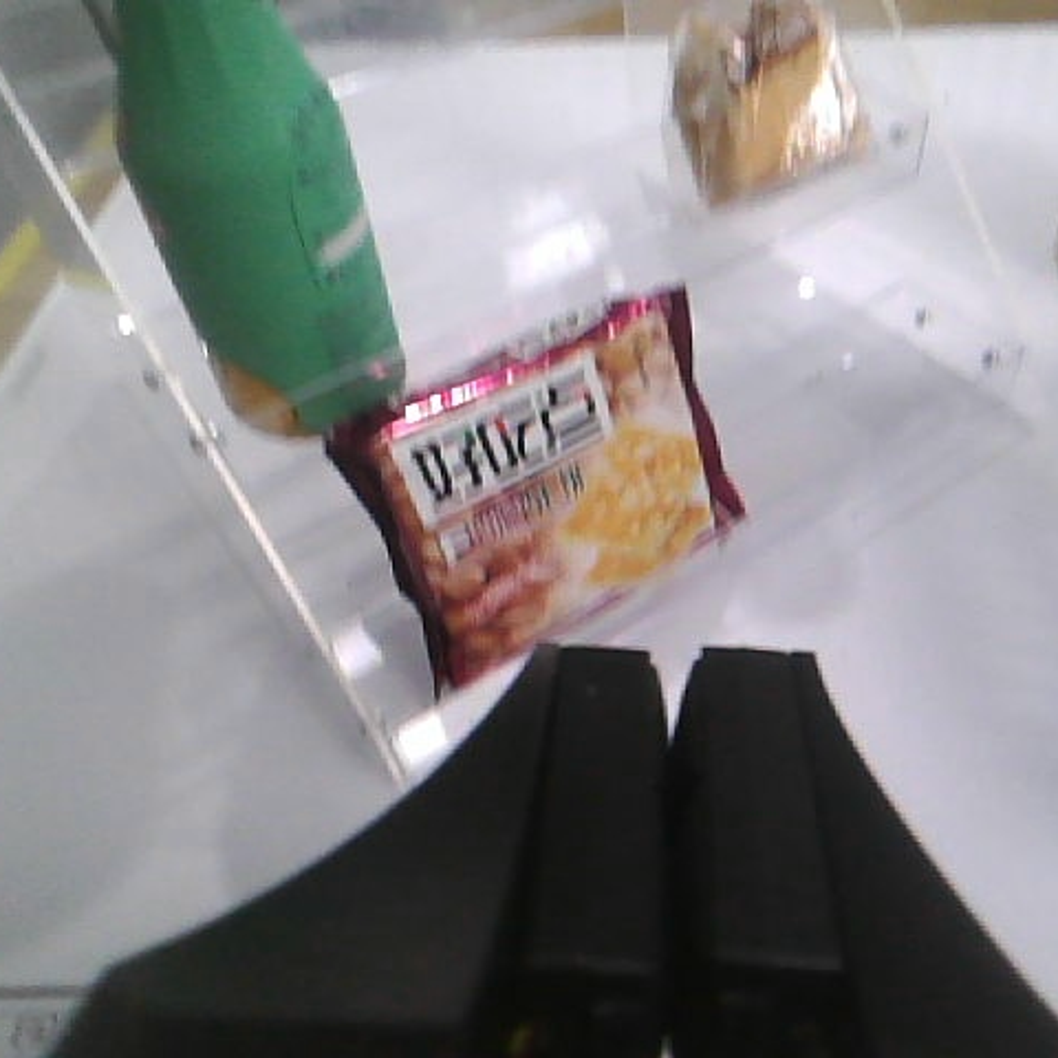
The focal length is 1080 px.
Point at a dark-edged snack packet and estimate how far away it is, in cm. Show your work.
Pixel: (545, 479)
Opposite edges: (390, 559), (703, 407)
Apparent span = sqrt((703 - 390)^2 + (559 - 407)^2) = 348 px
Actual span: about 13.6 cm
Depth = focal length * actual span / apparent span = 1080 * 13.6 / 348 = 42.2 cm
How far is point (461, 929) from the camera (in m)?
0.07
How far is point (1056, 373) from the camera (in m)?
0.56
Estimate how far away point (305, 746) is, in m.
0.42
